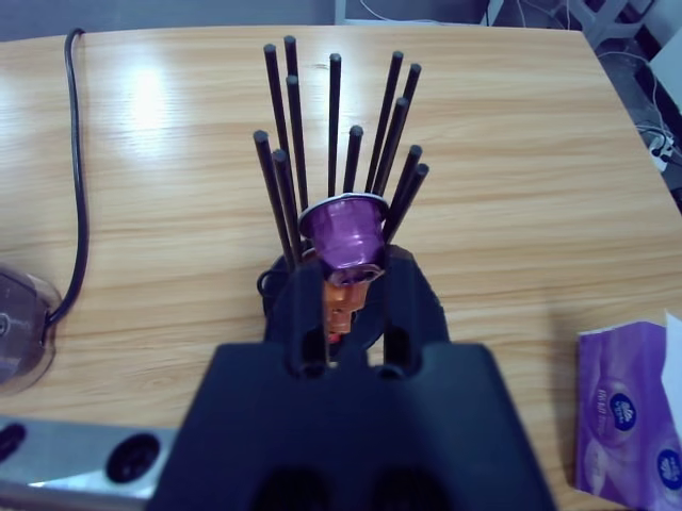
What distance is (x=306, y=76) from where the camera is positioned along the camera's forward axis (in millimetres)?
368

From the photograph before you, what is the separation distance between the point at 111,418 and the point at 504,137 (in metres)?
0.457

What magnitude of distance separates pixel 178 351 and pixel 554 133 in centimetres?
45.4

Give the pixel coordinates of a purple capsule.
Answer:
(343, 230)

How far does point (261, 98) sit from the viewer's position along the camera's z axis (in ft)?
1.151

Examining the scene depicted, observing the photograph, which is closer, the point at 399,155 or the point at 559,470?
the point at 559,470

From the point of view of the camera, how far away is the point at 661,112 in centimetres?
148.5

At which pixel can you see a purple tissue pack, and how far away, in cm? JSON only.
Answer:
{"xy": [632, 424], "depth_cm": 20.3}

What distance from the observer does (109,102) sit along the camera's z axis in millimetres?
332

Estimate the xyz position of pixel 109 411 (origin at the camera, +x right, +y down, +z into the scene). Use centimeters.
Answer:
(-18.0, 10.5, 23.3)

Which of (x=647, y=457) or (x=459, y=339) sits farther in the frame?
(x=459, y=339)

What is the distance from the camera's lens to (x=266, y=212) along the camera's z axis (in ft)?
0.990

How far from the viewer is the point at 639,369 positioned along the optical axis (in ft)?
0.684

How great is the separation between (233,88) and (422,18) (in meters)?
1.727

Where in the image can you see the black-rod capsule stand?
(336,129)

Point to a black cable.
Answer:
(78, 160)

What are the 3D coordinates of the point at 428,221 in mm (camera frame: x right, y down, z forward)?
(78, -48, 313)

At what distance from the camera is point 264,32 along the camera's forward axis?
389 mm

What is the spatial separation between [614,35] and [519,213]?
1.987 metres

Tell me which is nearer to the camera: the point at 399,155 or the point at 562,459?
the point at 562,459

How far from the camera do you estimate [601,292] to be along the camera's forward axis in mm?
302
